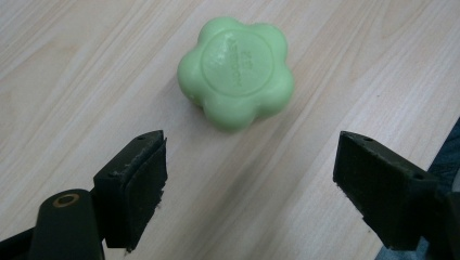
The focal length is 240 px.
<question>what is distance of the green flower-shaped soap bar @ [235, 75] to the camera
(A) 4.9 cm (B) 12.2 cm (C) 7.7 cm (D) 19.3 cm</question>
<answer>B</answer>
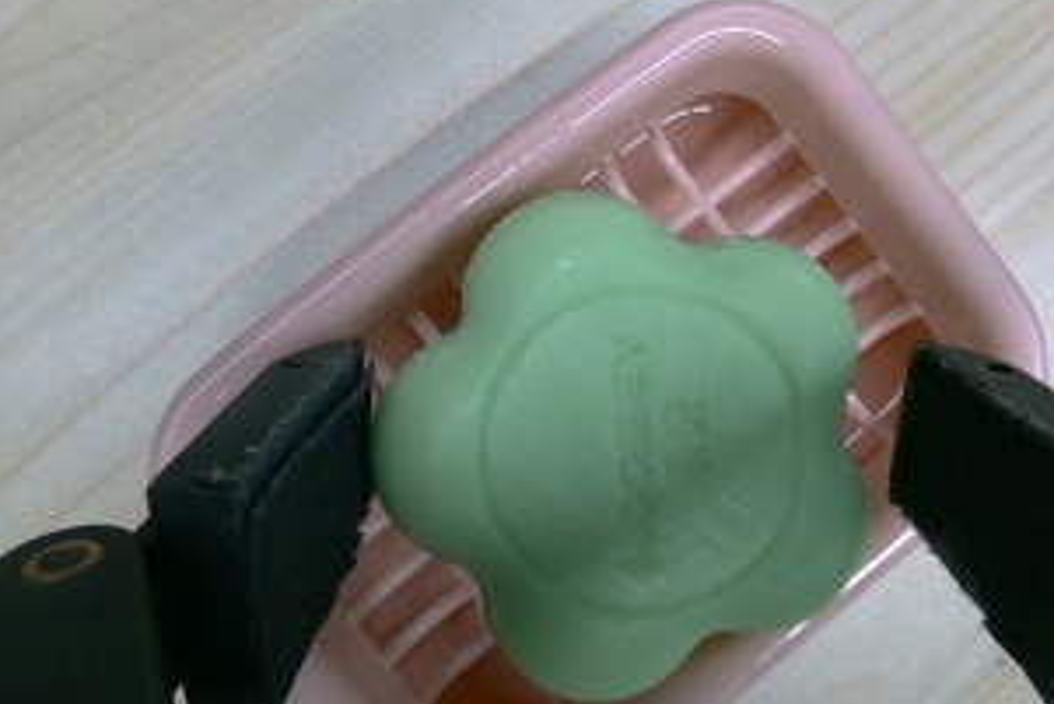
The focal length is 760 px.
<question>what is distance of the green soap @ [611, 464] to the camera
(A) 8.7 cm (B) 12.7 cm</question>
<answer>A</answer>
